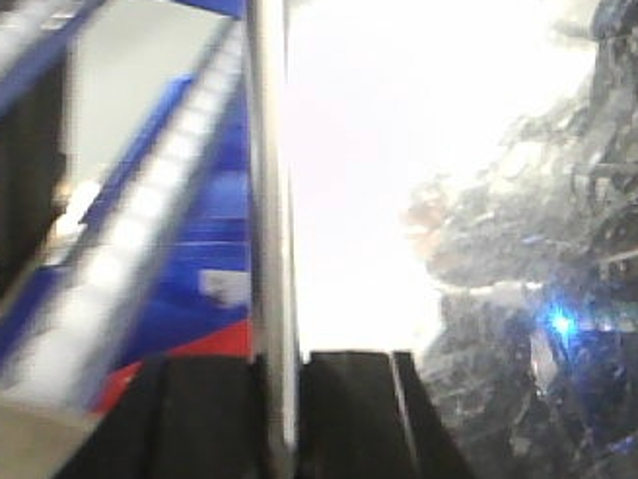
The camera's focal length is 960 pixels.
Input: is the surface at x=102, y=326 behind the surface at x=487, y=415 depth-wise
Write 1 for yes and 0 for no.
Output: 1
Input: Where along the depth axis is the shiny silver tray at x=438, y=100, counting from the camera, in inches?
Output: Depth: 7.2 inches.
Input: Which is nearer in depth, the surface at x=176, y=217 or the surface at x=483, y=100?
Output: The surface at x=483, y=100 is closer.
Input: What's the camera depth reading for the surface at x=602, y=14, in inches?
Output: Roughly 7.8 inches from the viewpoint.
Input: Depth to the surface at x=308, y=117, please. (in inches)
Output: Looks like 7.0 inches.
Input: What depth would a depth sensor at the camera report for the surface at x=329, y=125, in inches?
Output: I'd say 6.9 inches.
